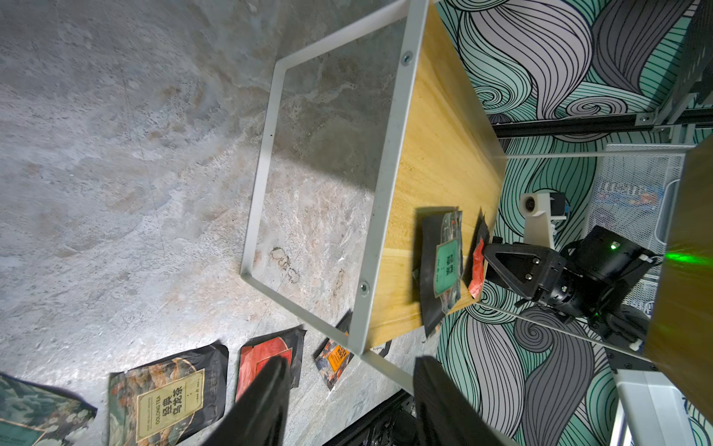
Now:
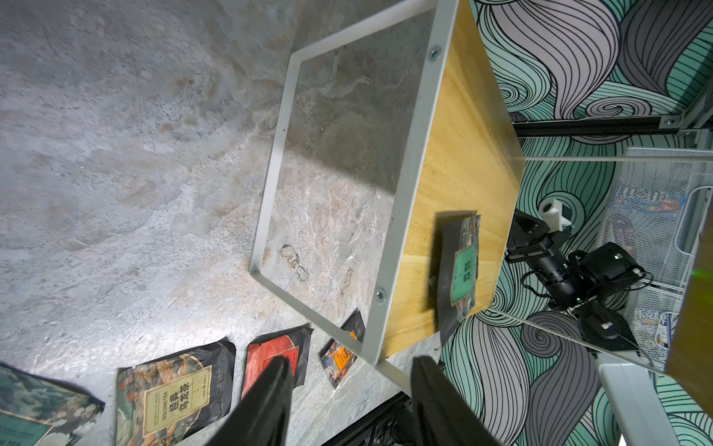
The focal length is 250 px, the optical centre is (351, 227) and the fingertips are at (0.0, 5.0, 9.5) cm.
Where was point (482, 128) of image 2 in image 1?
[459, 128]
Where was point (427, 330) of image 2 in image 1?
[413, 322]
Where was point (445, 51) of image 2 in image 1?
[416, 56]
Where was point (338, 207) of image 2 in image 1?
[327, 209]
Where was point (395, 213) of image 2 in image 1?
[375, 208]
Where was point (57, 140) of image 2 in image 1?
[47, 149]
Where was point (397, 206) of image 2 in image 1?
[377, 201]
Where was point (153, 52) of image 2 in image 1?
[140, 63]
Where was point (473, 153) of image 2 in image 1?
[451, 152]
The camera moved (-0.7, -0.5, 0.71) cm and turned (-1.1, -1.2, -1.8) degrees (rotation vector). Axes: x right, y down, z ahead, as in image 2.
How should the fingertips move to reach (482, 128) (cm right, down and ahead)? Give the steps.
Match in image 1: (459, 128)
Lens distortion: small
With the camera's turn undone = (459, 128) rotated by (1.1, 1.2, 1.8) degrees = (469, 125)
Disparity in x = 469 - 482 = -13 px
Pixels from centre = 469 - 351 = 118 px
Depth = (focal length * move right - pixels from centre * move ahead) / disparity = (250 * (-0.7) - 118 * 0.71) / (-13) = (-175 - 83.78) / (-13) = -258.78 / (-13) = 19.9 cm
Right of the camera: about 10.5 cm
Down from the camera: about -7.4 cm
Offset = (right, down, depth) - fingertips = (10.5, -7.4, 19.9) - (0.0, 5.0, 9.5) = (10.5, -12.4, 10.4) cm
Would closing now pinch that exact spot? no
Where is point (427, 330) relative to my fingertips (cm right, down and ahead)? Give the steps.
Match in image 1: (413, 322)
Lens distortion: small
With the camera's turn undone = (413, 322) rotated by (1.1, 1.2, 1.8) degrees = (415, 319)
Disparity in x = 415 - 427 = -12 px
Pixels from centre = 415 - 351 = 64 px
Depth = (focal length * move right - pixels from centre * move ahead) / disparity = (250 * (-0.7) - 64 * 0.71) / (-12) = (-175 - 45.44) / (-12) = -220.44 / (-12) = 18.4 cm
Right of the camera: about 5.6 cm
Down from the camera: about 7.1 cm
Offset = (right, down, depth) - fingertips = (5.6, 7.1, 18.4) - (0.0, 5.0, 9.5) = (5.6, 2.1, 8.9) cm
Would closing now pinch that exact spot? no
